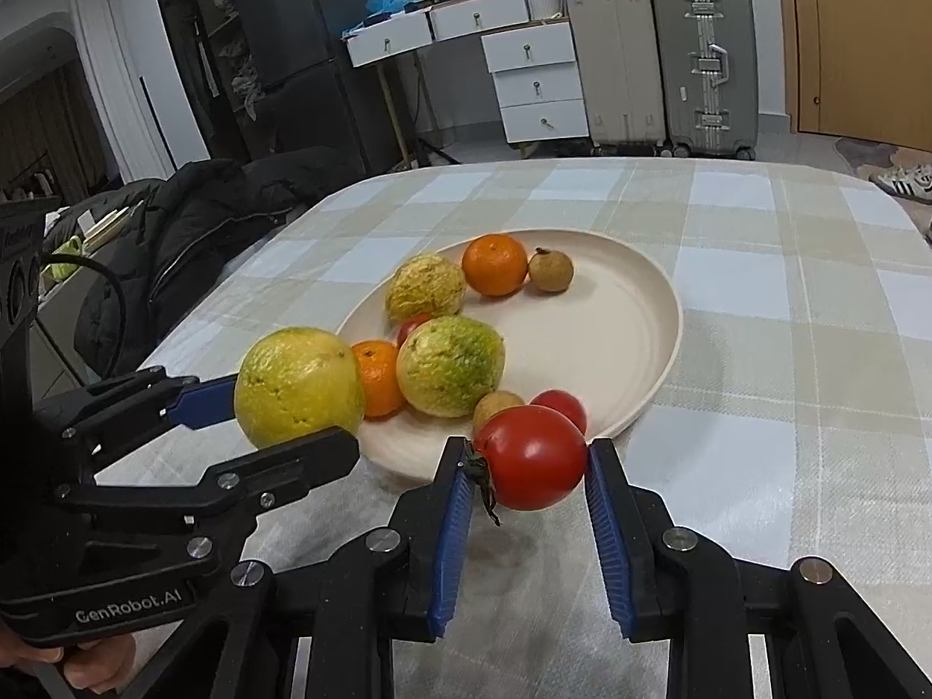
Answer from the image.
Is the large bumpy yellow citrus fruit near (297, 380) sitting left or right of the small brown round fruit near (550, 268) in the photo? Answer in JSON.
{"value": "left"}
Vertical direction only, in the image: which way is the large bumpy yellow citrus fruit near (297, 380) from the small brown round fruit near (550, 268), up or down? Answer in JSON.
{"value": "down"}
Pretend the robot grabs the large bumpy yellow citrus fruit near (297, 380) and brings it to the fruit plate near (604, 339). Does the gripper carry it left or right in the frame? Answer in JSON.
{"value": "right"}
